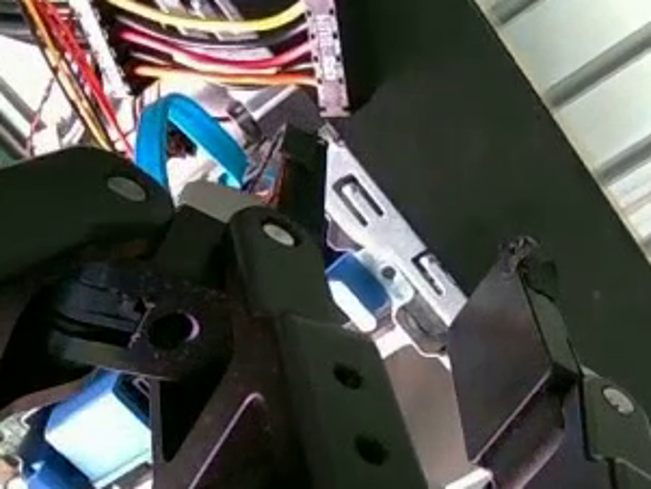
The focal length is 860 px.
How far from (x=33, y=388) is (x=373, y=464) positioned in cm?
4.5

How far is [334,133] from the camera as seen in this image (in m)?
0.18

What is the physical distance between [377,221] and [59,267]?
0.10 m

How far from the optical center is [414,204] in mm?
178

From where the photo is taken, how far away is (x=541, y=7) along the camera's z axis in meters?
0.33

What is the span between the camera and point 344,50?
150 millimetres

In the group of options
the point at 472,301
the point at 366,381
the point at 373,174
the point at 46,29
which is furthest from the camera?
the point at 46,29

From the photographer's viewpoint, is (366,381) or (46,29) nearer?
(366,381)

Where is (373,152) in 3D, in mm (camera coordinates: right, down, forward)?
(10, -18, 174)

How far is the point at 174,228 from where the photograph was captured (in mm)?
110

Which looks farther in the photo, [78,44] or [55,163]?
[78,44]

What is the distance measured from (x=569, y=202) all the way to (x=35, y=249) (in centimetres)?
11.7

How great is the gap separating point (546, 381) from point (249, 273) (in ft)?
0.15

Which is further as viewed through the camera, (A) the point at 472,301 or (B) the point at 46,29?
(B) the point at 46,29

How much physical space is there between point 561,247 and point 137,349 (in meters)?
0.10

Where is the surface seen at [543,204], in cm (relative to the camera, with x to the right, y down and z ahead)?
(4.5, -0.8, 17.6)

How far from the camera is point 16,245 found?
0.09m

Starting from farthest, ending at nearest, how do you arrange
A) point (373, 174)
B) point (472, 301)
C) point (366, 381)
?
1. point (373, 174)
2. point (472, 301)
3. point (366, 381)

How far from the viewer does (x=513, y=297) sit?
0.14 m

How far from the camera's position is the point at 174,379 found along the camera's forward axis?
0.365 feet

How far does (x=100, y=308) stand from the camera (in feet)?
0.34

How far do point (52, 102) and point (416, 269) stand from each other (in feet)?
0.71

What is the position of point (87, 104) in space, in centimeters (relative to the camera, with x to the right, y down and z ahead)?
(-7.6, -4.4, 27.8)
